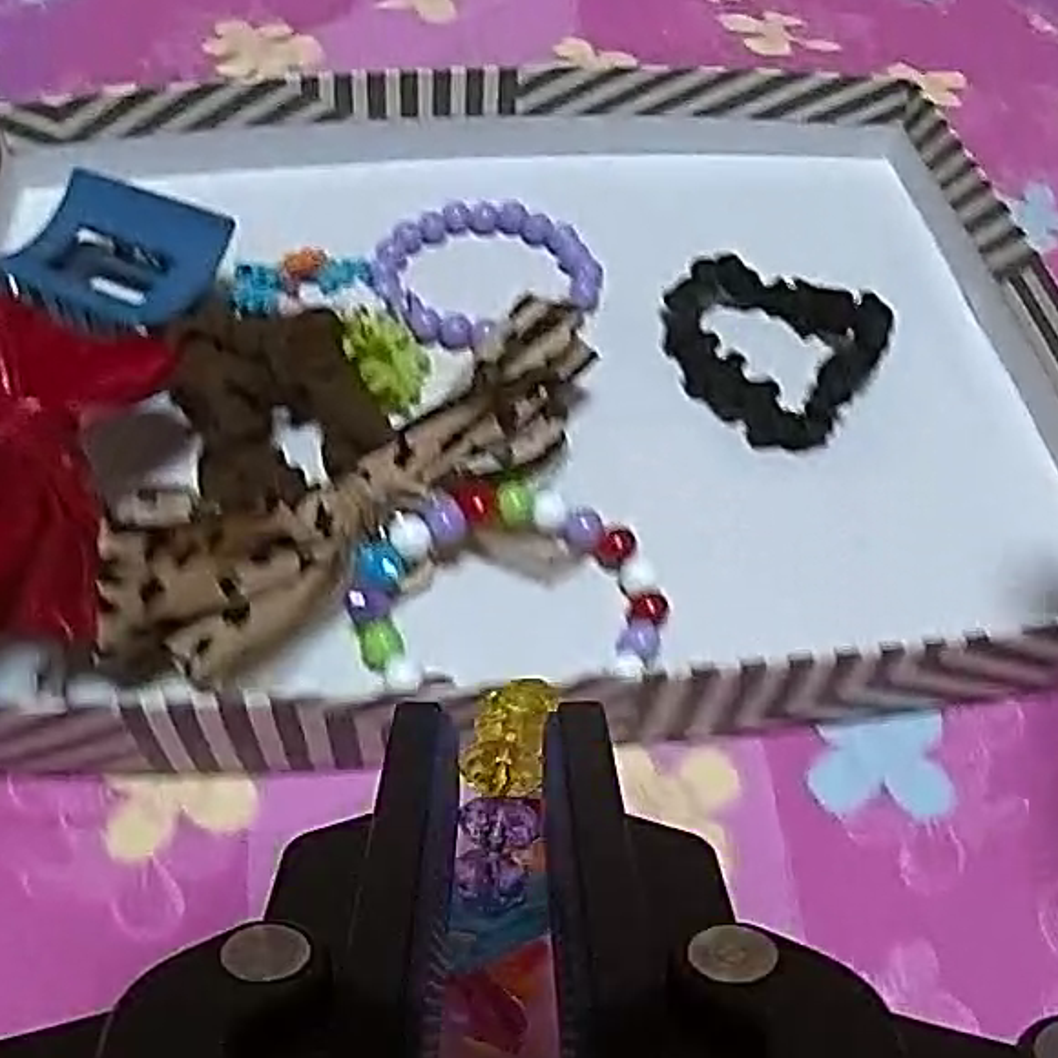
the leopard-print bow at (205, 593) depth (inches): 9.0
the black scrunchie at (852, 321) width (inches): 2.4
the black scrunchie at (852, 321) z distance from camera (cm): 31.6
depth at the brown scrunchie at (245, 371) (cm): 27.8
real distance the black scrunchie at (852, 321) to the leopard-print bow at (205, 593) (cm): 19.8
